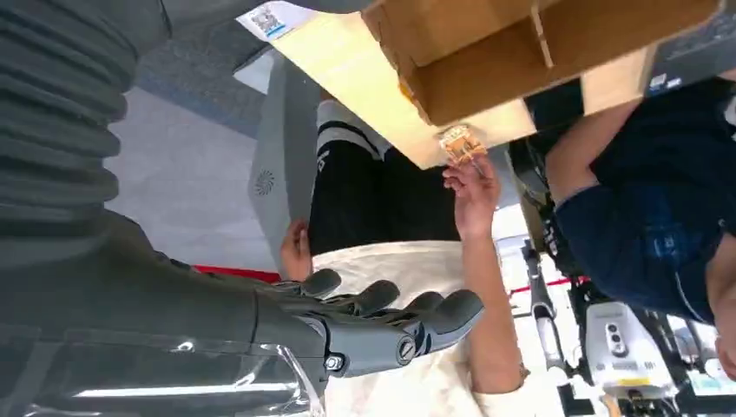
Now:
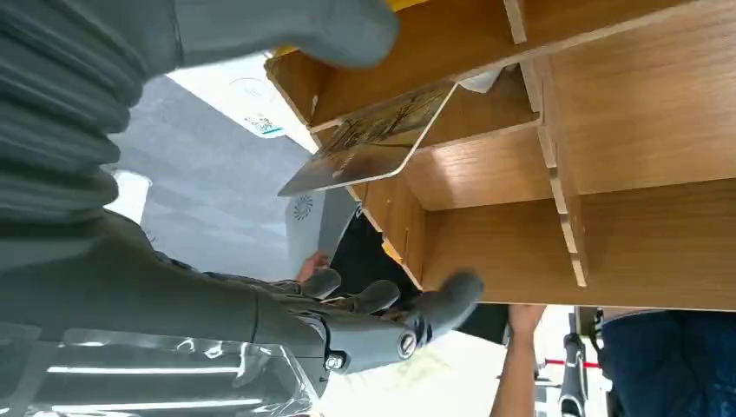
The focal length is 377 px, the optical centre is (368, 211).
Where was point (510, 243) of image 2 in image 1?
[495, 63]
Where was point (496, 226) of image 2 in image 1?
[481, 56]
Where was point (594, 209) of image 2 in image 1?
[550, 18]
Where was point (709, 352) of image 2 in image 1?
[640, 203]
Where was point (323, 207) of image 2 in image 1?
[285, 176]
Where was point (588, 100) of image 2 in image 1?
out of view
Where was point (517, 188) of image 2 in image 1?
[491, 19]
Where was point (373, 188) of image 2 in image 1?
[387, 35]
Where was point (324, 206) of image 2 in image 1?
[286, 175]
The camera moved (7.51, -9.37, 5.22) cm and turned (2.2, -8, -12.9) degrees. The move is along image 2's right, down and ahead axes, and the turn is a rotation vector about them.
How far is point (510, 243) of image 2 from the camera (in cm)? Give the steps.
Match in image 1: (495, 63)
Lens distortion: small
Without the rotation = (495, 63) rotated by (-2.2, 8, 12.9) degrees = (585, 110)
Shift in y = 110 - 243 = -133 px
Pixels from centre = 110 - 211 = -101 px
Depth = (focal length * move down - pixels from centre * move ahead) / shift = (377 * (-9.37) - (-101) * 5.22) / (-133) = (-3532.49 - (-527.22)) / (-133) = -3005.27 / (-133) = 22.6 cm
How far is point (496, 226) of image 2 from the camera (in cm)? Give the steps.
Match in image 1: (481, 56)
Lens distortion: small
Without the rotation = (481, 56) rotated by (-2.2, 8, 12.9) degrees = (571, 100)
Shift in y = 100 - 226 = -126 px
Pixels from centre = 100 - 211 = -111 px
Depth = (focal length * move down - pixels from centre * move ahead) / shift = (377 * (-9.37) - (-111) * 5.22) / (-126) = (-3532.49 - (-579.42)) / (-126) = -2953.07 / (-126) = 23.4 cm
